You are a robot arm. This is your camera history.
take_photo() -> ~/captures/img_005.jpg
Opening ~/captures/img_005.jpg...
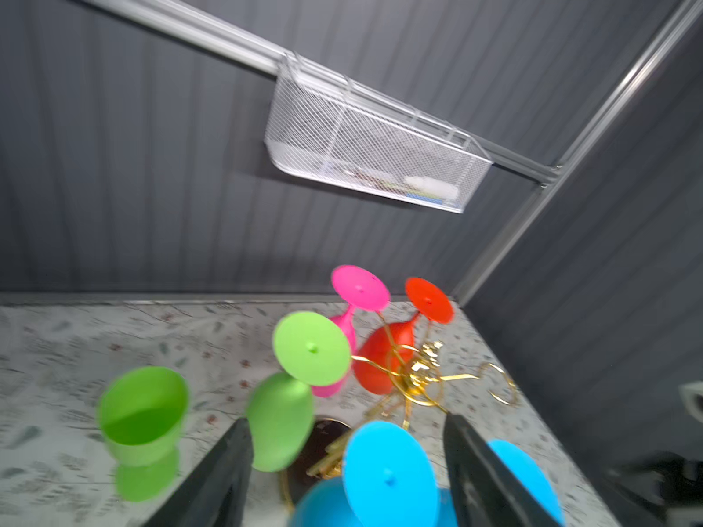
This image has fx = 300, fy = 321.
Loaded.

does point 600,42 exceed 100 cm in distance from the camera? No
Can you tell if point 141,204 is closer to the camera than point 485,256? Yes
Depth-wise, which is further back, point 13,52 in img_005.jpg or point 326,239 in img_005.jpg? point 326,239 in img_005.jpg
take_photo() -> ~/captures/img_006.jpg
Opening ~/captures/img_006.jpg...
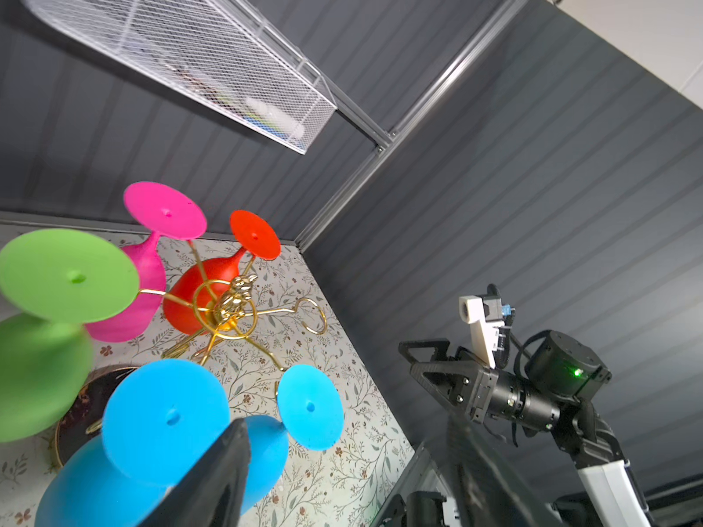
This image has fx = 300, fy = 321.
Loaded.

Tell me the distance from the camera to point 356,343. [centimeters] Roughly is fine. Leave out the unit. 99
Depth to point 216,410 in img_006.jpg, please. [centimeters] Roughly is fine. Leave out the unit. 21
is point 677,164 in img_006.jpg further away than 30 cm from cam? Yes
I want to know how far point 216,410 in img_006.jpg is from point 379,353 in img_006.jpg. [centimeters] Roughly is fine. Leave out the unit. 78
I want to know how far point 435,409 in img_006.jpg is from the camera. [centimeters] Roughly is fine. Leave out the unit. 85
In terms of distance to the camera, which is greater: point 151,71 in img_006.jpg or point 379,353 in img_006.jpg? point 379,353 in img_006.jpg
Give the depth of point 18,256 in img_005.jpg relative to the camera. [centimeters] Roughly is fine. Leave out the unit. 48
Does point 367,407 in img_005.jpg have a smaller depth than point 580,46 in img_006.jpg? Yes
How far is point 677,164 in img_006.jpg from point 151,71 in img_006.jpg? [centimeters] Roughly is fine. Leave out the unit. 93
